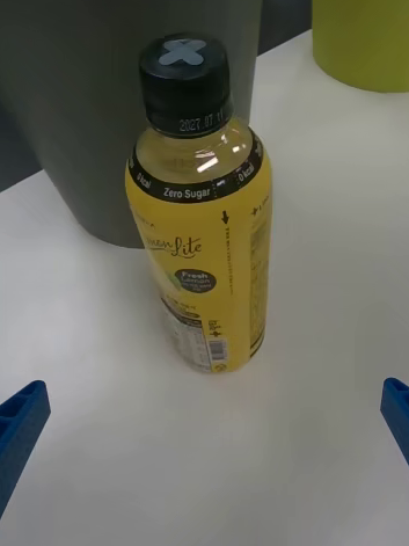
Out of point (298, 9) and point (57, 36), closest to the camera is point (57, 36).
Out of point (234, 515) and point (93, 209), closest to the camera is point (234, 515).
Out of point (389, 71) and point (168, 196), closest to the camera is point (168, 196).
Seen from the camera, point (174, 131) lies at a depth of 157 mm.
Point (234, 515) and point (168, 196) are 188 mm apart.
